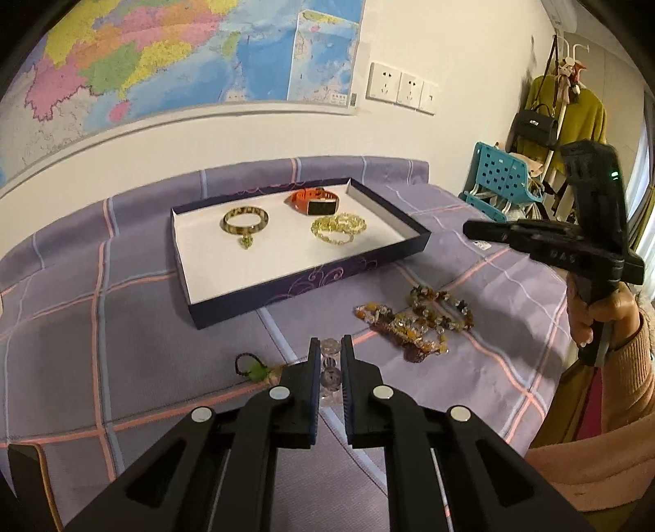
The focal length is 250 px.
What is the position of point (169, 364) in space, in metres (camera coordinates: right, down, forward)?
(-0.127, 0.065, 0.164)

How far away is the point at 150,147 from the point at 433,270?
45.1 centimetres

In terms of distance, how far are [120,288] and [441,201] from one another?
581 mm

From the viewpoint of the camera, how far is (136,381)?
0.472ft

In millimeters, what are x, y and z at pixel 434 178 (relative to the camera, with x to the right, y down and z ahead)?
(345, -340, 711)

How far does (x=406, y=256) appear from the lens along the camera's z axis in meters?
0.312

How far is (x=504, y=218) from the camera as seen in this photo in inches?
28.77

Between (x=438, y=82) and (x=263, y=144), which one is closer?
(x=263, y=144)

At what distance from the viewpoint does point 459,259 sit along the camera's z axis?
13.00 inches

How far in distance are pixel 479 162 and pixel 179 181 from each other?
977 millimetres

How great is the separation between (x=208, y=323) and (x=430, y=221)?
37.3 centimetres

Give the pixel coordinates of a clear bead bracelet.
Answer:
(330, 375)

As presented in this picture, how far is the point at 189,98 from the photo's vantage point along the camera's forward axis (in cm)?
25.6

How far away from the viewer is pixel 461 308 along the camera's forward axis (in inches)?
10.04

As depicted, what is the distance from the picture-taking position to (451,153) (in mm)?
676

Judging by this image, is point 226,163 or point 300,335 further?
point 226,163

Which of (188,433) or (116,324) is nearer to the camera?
(188,433)

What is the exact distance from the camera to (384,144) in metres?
0.523
